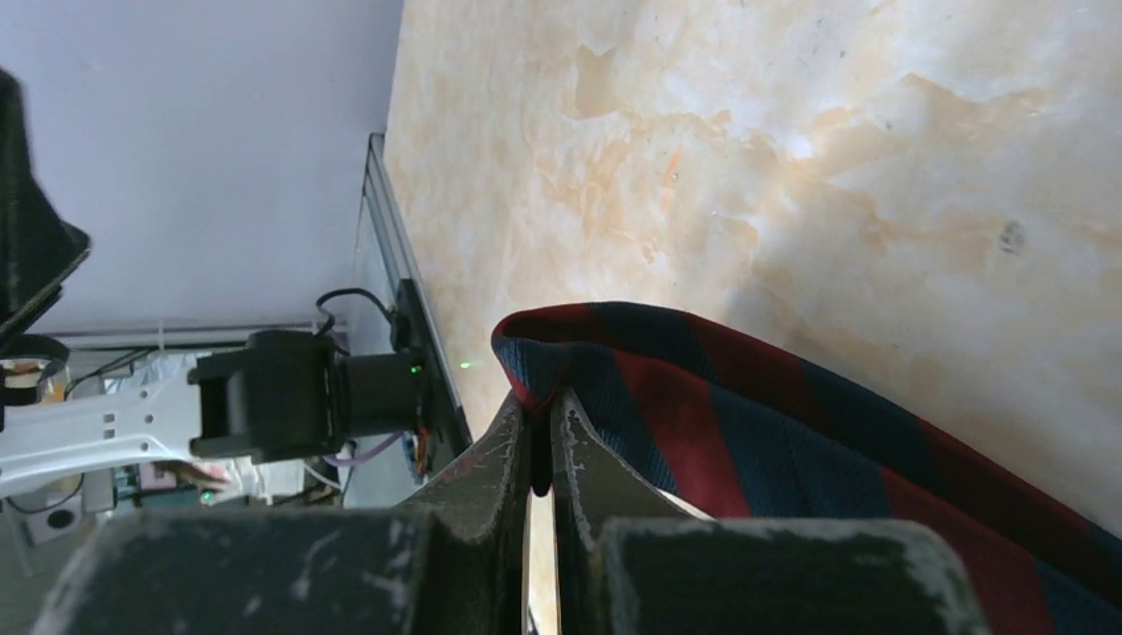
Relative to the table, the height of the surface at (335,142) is 0.04 m.
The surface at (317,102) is 0.06 m above the table.
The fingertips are 0.06 m off the table.
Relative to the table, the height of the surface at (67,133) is 0.26 m.
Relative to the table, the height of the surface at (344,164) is 0.03 m.
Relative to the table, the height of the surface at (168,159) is 0.19 m.
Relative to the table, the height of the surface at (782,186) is 0.00 m.
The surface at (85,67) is 0.24 m above the table.
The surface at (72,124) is 0.26 m above the table.
